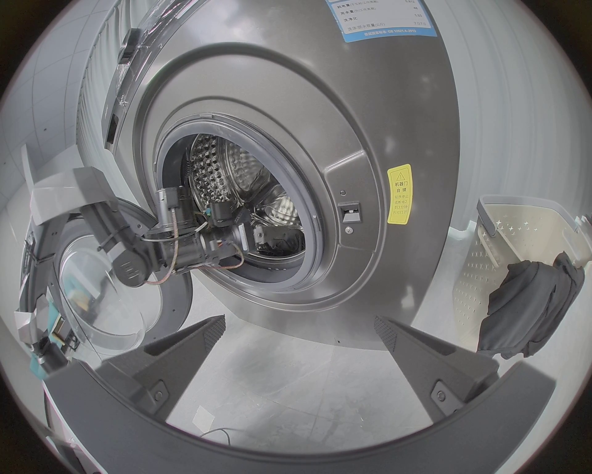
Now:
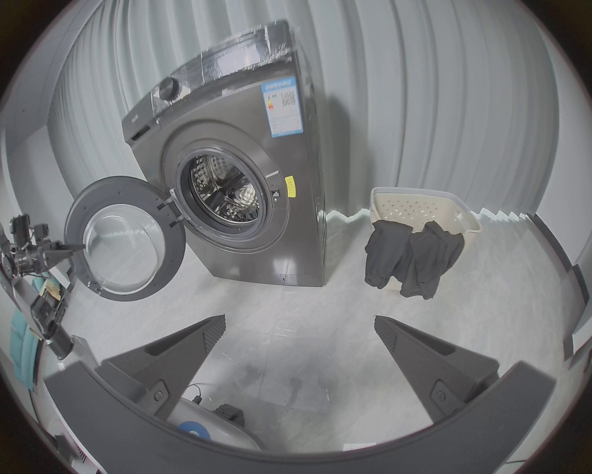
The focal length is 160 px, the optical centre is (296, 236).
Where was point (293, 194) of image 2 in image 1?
[404, 216]
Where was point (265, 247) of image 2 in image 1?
[315, 307]
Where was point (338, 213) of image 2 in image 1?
hidden
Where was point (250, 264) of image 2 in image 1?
[287, 320]
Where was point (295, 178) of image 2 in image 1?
[416, 169]
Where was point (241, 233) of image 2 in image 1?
[272, 282]
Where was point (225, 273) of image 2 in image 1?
[253, 318]
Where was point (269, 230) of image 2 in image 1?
[326, 284]
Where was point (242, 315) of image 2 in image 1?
[275, 381]
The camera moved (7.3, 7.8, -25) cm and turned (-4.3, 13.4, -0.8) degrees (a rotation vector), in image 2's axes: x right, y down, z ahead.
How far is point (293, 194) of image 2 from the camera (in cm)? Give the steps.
Same point in image 1: (404, 216)
Lens distortion: too large to triangulate
Depth: about 39.6 cm
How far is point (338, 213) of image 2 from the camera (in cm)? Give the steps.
Same point in image 1: hidden, so can't triangulate
Depth: about 105.9 cm
